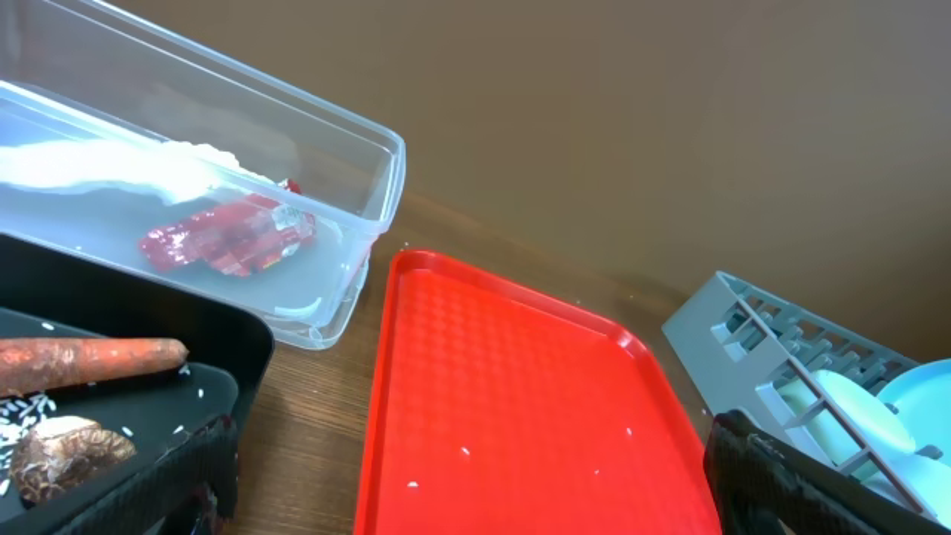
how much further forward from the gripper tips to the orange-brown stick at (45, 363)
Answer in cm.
10.2 cm
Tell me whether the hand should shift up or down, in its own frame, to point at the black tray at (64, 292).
Down
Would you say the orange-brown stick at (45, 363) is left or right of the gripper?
Left
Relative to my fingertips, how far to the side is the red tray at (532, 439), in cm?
Right by 4.1 cm
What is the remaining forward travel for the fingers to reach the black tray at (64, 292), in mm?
146 mm
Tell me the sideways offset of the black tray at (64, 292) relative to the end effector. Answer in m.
Left by 0.213 m
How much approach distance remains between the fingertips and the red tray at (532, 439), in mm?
190 mm
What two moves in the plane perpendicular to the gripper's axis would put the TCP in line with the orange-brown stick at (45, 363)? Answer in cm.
Left by 19.3 cm, then down by 6.0 cm
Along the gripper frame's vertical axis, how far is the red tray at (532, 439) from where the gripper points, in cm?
Down by 19.3 cm
